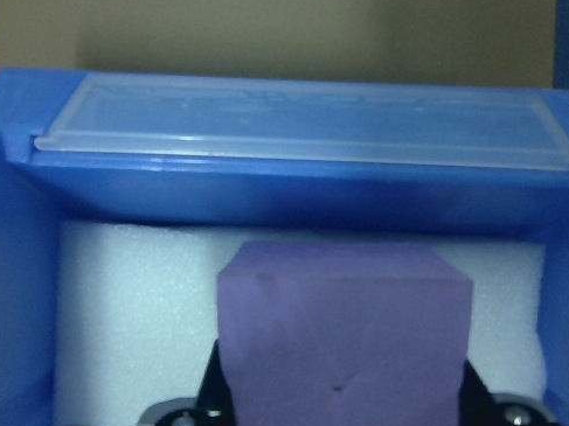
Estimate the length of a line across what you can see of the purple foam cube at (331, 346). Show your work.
True span: about 5.7 cm
Opposite edges: (220, 346), (466, 346)
Span in pixels = 466 - 220 = 246 px
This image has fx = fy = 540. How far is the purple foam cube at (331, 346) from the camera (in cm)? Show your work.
Depth = focal length * true span / span in pixels = 540 * 5.7 / 246 = 12.5 cm
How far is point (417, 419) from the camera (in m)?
0.12
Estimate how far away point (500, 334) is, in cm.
19.3
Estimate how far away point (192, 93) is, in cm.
16.9
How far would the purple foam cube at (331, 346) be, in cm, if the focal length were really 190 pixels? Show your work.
Depth = focal length * true span / span in pixels = 190 * 5.7 / 246 = 4.4 cm
